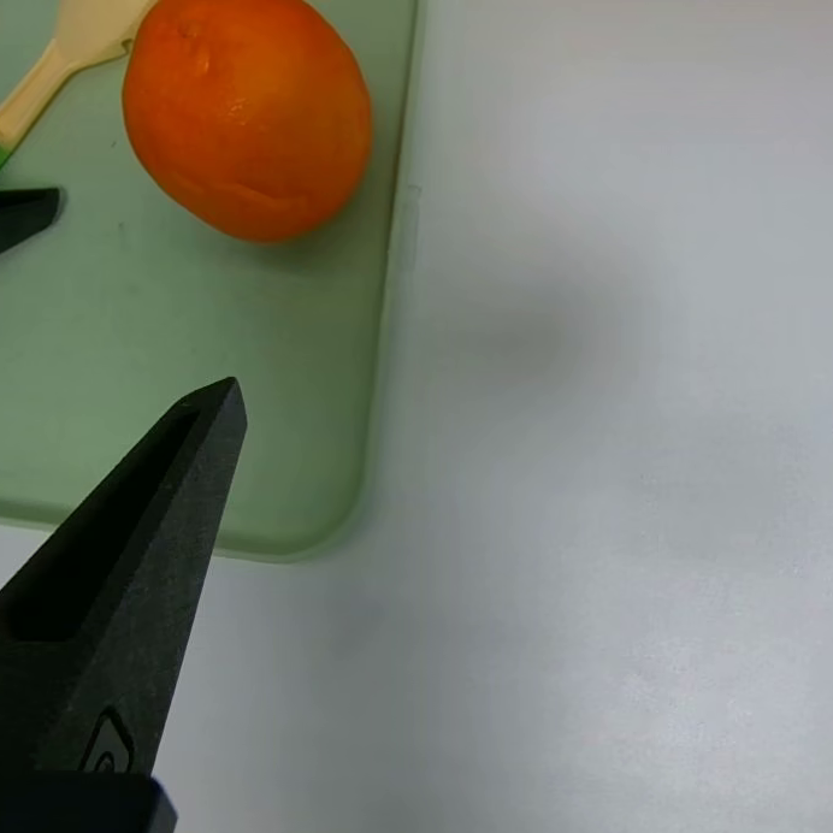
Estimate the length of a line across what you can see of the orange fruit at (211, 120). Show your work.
Physical span ≈ 7.2 cm
Endpoints: (125, 120), (371, 120)
Apparent span = 371 − 125 = 246 px
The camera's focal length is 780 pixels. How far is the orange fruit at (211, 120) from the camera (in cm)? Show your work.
Distance = focal length × physical span / apparent span = 780 × 7.2 / 246 = 22.8 cm
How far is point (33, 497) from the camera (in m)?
0.296
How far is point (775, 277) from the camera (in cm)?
27.5
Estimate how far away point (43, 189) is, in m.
0.286
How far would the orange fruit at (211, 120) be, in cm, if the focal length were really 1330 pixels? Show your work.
Distance = focal length × physical span / apparent span = 1330 × 7.2 / 246 = 38.9 cm
